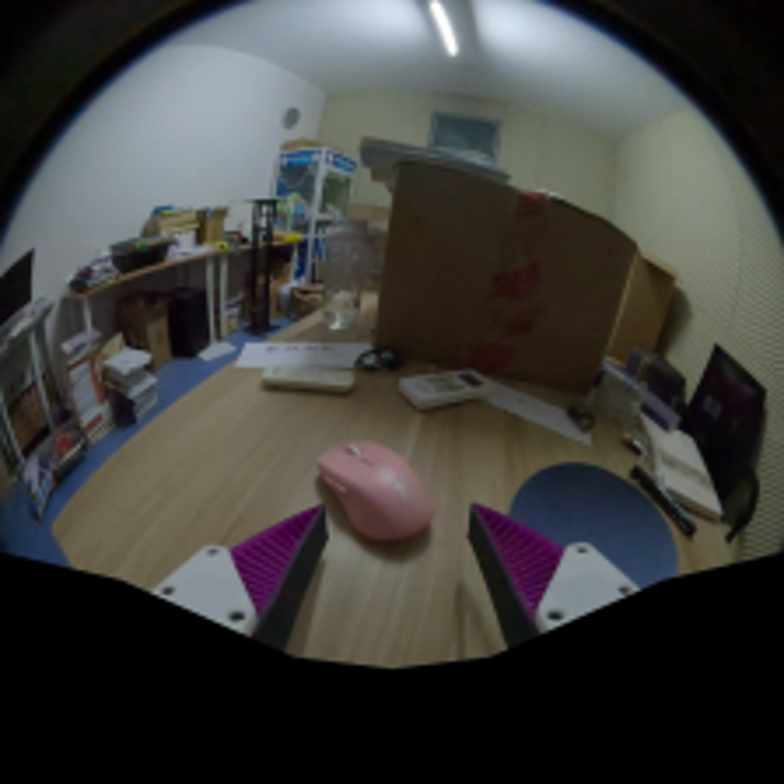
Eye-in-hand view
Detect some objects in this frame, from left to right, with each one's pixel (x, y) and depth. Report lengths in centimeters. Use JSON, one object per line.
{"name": "large cardboard box", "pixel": [141, 316], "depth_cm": 140.9}
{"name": "black computer tower", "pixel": [187, 309], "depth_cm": 166.7}
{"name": "white paper sheet", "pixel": [215, 351], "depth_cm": 196.3}
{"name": "white paper sheet", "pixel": [253, 355], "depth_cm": 43.9}
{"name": "metal storage rack", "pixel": [313, 187], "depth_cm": 265.8}
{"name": "white calculator", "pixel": [320, 379], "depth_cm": 37.7}
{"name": "clear plastic bottle", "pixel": [348, 239], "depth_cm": 49.5}
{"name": "large cardboard box", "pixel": [358, 211], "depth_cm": 288.6}
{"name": "pink computer mouse", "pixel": [379, 491], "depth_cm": 21.0}
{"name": "white calculator", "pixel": [449, 386], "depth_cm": 39.9}
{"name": "large cardboard box", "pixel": [495, 278], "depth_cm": 41.5}
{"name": "white paper sheet", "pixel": [502, 397], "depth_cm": 43.4}
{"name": "blue round mouse pad", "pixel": [575, 502], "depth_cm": 25.3}

